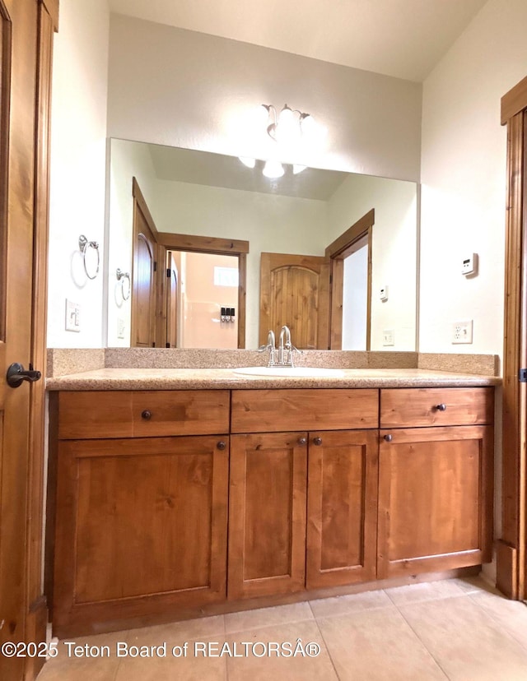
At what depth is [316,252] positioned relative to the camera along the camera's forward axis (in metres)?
1.76

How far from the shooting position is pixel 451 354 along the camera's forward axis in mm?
1608

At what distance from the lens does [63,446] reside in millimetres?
987

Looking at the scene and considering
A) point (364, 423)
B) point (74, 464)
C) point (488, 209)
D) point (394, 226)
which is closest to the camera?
point (74, 464)

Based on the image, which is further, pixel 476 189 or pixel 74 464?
pixel 476 189

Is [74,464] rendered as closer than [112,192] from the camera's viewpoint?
Yes

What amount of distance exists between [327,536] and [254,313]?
1.06 m

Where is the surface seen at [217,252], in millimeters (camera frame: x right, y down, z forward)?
(-240, -465, 1658)

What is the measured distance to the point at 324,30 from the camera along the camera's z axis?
1559mm

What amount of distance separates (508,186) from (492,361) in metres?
0.74

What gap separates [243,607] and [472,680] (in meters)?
0.74

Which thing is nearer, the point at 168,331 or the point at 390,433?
the point at 390,433

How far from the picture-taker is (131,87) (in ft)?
4.93

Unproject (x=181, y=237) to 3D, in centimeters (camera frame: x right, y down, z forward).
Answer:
(-42, -53, 163)

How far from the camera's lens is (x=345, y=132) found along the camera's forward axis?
1769mm

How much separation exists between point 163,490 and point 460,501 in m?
1.19

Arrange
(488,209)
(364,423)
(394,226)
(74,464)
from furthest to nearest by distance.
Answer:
1. (394,226)
2. (488,209)
3. (364,423)
4. (74,464)

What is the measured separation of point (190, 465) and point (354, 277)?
133 centimetres

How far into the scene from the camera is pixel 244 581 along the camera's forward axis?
111 centimetres

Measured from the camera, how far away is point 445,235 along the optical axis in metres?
1.69

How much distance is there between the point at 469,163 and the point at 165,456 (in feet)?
6.24

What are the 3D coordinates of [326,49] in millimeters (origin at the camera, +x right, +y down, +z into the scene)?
(331, -1531, 1659)

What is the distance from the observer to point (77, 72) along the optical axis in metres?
1.20
